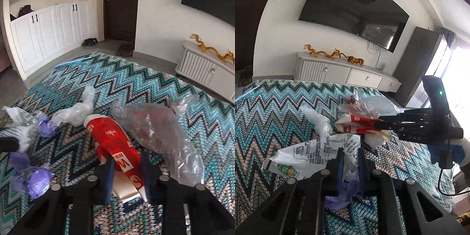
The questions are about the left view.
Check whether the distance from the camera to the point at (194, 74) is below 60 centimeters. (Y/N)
N.
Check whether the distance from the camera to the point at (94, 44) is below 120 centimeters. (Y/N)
N.
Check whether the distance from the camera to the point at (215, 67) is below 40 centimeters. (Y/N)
N.
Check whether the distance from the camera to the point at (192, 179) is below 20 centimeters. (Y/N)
Y.
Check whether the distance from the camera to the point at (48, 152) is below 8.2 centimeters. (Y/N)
N.
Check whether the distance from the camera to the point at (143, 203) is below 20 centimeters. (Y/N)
Y.
